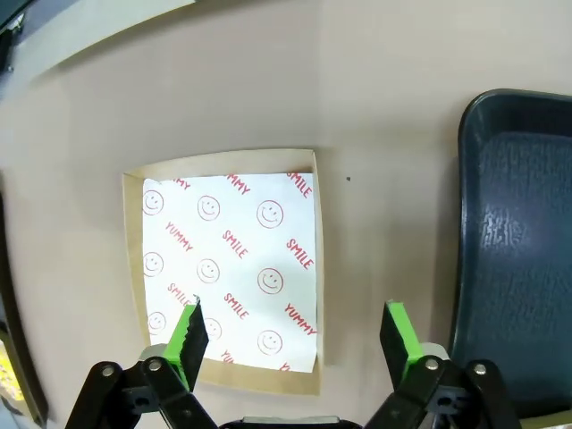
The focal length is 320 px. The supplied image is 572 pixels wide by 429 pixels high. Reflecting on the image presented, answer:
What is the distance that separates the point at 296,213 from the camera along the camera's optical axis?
19.8cm

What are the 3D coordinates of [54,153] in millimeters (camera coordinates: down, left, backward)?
(-68, 233, -262)

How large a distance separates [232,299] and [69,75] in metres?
0.272

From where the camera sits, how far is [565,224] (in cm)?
14.7

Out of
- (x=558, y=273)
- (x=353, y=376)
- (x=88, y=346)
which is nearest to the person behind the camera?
(x=558, y=273)

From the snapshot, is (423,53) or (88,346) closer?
(423,53)

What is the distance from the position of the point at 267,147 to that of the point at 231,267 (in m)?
0.083

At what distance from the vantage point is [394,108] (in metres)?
0.176

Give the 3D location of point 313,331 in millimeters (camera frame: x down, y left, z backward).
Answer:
(72, -17, -203)

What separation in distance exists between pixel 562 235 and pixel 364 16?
0.611ft

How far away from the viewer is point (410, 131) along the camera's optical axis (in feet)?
0.576

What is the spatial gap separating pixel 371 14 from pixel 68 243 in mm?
322

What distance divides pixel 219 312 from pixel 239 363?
0.042 metres

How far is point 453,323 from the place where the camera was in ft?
0.499

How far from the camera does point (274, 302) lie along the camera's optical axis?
210 millimetres

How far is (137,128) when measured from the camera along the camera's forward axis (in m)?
0.227

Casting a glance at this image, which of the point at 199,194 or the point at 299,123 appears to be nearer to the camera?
the point at 299,123

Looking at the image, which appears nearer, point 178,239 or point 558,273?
point 558,273

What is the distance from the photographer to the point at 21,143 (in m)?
0.283

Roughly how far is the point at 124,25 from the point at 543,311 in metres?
0.393

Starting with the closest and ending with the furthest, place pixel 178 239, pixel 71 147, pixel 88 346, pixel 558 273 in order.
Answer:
pixel 558 273, pixel 178 239, pixel 71 147, pixel 88 346

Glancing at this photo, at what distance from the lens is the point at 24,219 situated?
0.291 m

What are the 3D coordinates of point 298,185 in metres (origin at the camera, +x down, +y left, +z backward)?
(-0.022, -0.007, -0.194)
